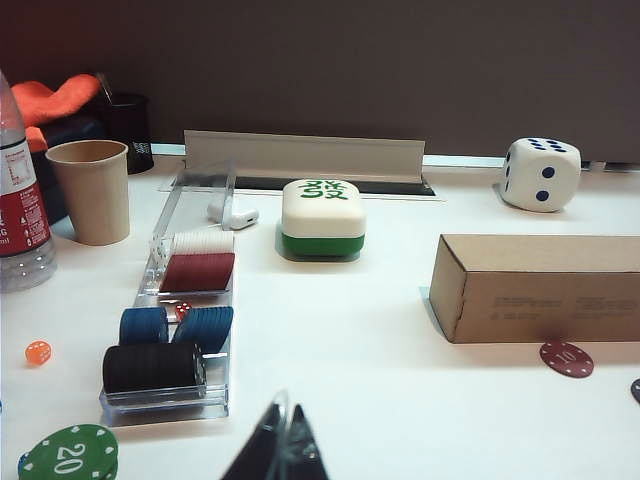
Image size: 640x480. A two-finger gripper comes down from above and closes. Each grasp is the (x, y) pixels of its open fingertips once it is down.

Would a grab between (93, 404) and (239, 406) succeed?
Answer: Yes

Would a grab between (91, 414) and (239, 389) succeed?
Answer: Yes

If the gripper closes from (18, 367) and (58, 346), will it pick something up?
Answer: Yes

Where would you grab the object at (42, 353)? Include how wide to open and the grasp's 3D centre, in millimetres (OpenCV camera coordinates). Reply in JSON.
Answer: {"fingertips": [[25, 374], [52, 342]], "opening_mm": 33, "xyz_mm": [-206, 83, 326]}

